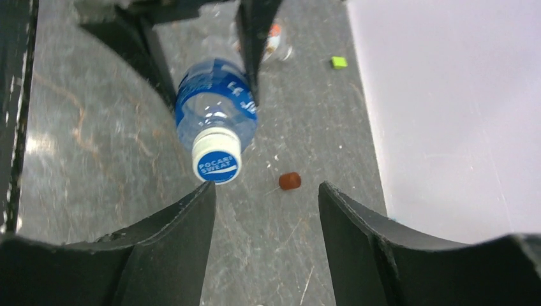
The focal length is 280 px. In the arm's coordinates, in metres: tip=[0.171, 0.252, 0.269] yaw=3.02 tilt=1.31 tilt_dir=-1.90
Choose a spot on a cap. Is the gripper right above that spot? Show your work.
Cap: at (217, 162)
Going straight down, the gripper lands at: (138, 222)
Gap right in the picture: about -0.016 m (measured in the arm's xy plane; from this camera angle, the point appears right of the landing spot)
Gap up in the picture: about 0.016 m
Picture right, in the arm's axes = (cos(yaw), sin(yaw)) = (cos(3.02), sin(3.02)) = (-0.993, 0.121)
Picture up, in the arm's axes = (-sin(yaw), cos(yaw)) = (-0.121, -0.993)
Move = gap right * picture right + gap up * picture up = -0.016 * (-0.993, 0.121) + 0.016 * (-0.121, -0.993) = (0.014, -0.018) m
Goal = tip + move = (0.171, 0.252) + (0.014, -0.018) = (0.185, 0.234) m
Length of the move = sqrt(0.014^2 + (-0.018)^2) = 0.023 m
Lined up (within 0.02 m)? 0.023 >= 0.02, so no
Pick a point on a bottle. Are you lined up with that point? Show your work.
Bottle: at (215, 109)
Going straight down, the gripper lands at: (138, 222)
Gap right in the picture: about -0.015 m (measured in the arm's xy plane; from this camera angle, the point appears right of the landing spot)
Gap up in the picture: about 0.057 m
Picture right, in the arm's axes = (cos(yaw), sin(yaw)) = (cos(3.02), sin(3.02)) = (-0.993, 0.121)
Picture up, in the arm's axes = (-sin(yaw), cos(yaw)) = (-0.121, -0.993)
Move = gap right * picture right + gap up * picture up = -0.015 * (-0.993, 0.121) + 0.057 * (-0.121, -0.993) = (0.008, -0.058) m
Goal = tip + move = (0.171, 0.252) + (0.008, -0.058) = (0.179, 0.194) m
Length of the move = sqrt(0.008^2 + (-0.058)^2) = 0.059 m
Lined up (within 0.02 m)? 0.059 >= 0.02, so no
